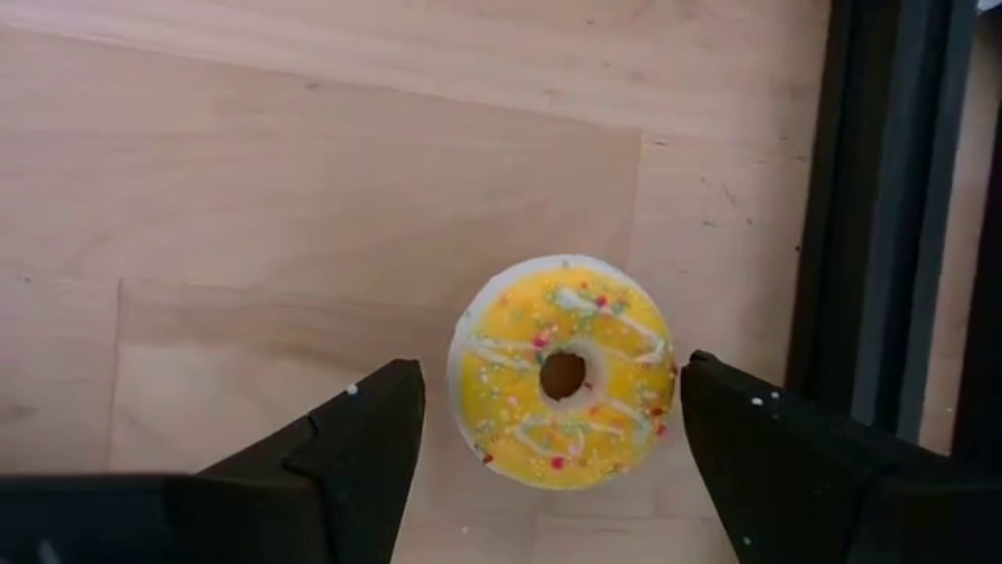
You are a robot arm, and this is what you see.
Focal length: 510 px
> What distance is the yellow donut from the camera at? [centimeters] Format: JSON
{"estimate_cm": 10.1}
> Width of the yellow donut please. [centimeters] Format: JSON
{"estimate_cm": 4.7}
